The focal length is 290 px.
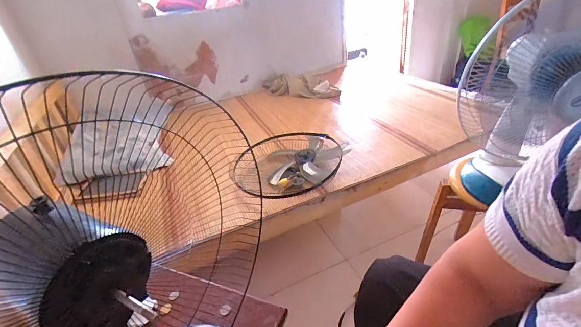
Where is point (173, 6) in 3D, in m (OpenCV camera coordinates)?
(-0.697, -0.938, 1.755)

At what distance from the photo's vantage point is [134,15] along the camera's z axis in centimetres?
140.5

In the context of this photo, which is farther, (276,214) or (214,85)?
(214,85)

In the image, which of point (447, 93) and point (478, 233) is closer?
point (478, 233)

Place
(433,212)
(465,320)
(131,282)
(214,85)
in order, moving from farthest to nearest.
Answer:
(214,85), (433,212), (465,320), (131,282)

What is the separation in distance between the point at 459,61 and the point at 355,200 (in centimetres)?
195.9

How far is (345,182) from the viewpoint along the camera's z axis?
100.1 cm

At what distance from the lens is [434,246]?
1.168 m

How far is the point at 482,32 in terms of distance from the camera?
2.122 meters

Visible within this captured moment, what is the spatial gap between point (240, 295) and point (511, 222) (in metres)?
0.470

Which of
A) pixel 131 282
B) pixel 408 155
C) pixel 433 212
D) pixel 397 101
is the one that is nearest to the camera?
pixel 131 282

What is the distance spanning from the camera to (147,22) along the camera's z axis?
1442 mm

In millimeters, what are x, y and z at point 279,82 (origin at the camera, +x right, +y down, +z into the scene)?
(-67, -477, 1720)

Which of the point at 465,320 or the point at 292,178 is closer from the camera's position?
the point at 465,320

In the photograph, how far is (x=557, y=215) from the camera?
0.766 feet

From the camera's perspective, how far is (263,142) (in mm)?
1214

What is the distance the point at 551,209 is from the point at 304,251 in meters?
0.983

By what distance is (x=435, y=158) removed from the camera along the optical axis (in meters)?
1.118

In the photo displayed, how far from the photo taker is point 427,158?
1088 millimetres

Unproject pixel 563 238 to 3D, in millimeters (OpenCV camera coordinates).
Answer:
(217, 59, 233)

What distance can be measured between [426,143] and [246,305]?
36.06 inches

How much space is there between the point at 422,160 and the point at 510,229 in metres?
0.861

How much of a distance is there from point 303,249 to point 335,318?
0.272 m
